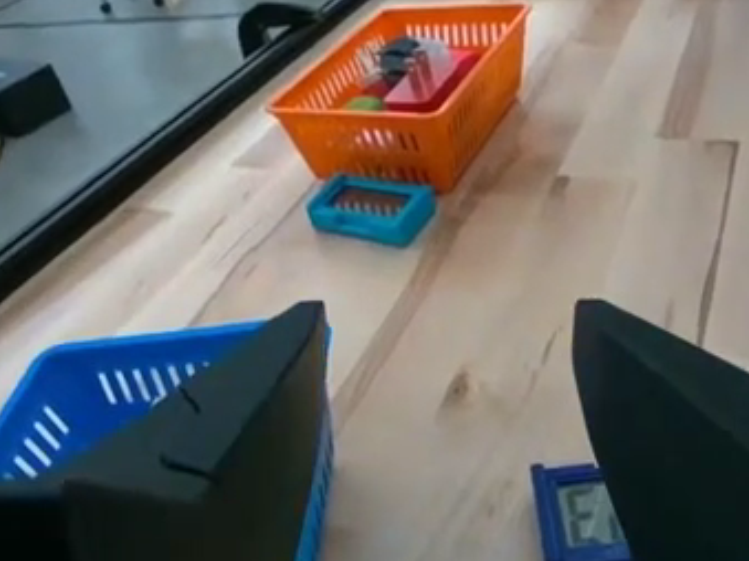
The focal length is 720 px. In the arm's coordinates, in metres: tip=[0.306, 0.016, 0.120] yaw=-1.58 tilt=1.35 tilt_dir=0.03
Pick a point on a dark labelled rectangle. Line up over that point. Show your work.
Dark labelled rectangle: at (582, 515)
Spot straight below the gripper: below the picture
Gap right in the picture ~ 0.022 m
Gap up in the picture ~ 0.047 m
Picture right, in the arm's axes = (cos(yaw), sin(yaw)) = (cos(-1.58), sin(-1.58)) = (-0.009, -1.000)
Picture up, in the arm's axes = (-sin(yaw), cos(yaw)) = (1.000, -0.009)
Move = gap right * picture right + gap up * picture up = 0.022 * (-0.009, -1.000) + 0.047 * (1.000, -0.009) = (0.047, -0.022) m
Target = tip + move = (0.306, 0.016) + (0.047, -0.022) = (0.353, -0.006) m
Distance to move = sqrt(0.047**2 + (-0.022)**2) = 0.052 m
Lined up to begin with (within 0.02 m)? 0.052 >= 0.02, so no
